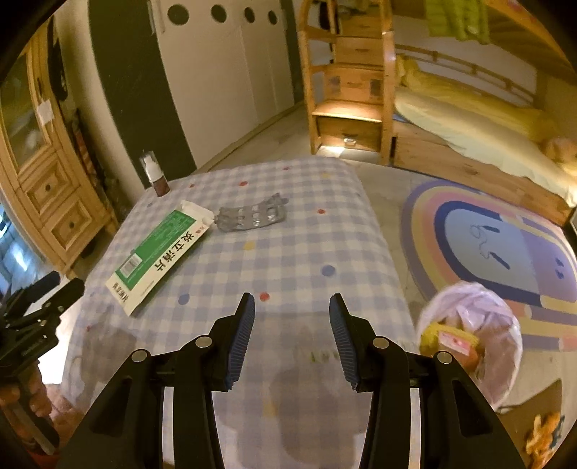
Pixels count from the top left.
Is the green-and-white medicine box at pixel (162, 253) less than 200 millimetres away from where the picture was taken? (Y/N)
N
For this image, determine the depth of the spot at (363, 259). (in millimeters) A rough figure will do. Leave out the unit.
238
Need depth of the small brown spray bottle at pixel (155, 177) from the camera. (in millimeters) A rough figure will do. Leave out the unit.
361
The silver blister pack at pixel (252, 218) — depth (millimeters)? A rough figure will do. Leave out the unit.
302
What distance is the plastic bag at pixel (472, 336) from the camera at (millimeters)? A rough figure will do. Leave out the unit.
338
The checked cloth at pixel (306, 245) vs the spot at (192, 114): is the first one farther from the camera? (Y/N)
N
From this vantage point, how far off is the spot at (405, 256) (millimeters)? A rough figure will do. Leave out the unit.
740
